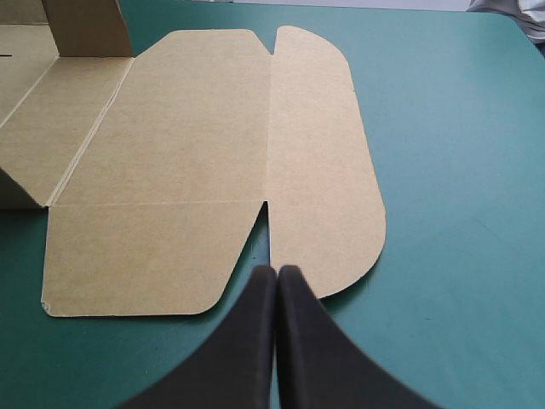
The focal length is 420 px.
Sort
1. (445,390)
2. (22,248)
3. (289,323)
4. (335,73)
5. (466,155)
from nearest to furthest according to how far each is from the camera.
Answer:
(289,323)
(445,390)
(22,248)
(466,155)
(335,73)

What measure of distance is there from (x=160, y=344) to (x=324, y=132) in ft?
0.859

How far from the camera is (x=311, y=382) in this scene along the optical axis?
0.217ft

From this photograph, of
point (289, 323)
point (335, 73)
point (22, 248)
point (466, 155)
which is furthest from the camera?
point (335, 73)

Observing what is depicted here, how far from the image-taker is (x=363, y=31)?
24.65 inches

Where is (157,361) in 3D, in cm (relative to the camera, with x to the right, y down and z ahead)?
(-6.8, 10.7, 25.7)

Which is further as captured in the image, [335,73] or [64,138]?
[335,73]

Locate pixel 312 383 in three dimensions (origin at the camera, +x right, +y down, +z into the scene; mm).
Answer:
(6, 31, 66)

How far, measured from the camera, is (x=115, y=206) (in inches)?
13.79

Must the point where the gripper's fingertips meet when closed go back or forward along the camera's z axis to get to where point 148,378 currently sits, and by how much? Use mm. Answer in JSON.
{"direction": "forward", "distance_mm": 127}

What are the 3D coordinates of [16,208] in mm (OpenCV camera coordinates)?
(-207, 19, 346)

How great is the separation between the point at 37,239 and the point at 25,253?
0.045 ft

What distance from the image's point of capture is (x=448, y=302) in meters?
0.292

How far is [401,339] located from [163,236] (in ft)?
0.610

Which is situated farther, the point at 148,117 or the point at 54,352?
the point at 148,117

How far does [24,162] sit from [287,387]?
38.9 centimetres

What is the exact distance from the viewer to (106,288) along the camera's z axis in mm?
292

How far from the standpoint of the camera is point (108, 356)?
25.9cm

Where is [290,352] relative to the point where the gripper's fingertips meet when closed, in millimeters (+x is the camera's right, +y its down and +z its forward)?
(2, -1, -44)

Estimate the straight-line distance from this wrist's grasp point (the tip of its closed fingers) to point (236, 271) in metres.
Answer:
0.189

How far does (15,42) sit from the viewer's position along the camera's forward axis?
1.884 ft

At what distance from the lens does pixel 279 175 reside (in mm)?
383

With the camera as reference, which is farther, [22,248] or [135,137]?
[135,137]

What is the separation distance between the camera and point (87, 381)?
0.248 meters

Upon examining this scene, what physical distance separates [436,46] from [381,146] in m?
0.259

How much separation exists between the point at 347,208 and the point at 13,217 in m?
0.271

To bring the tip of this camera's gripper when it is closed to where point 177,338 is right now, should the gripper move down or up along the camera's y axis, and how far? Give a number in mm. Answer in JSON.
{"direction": "down", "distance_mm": 65}
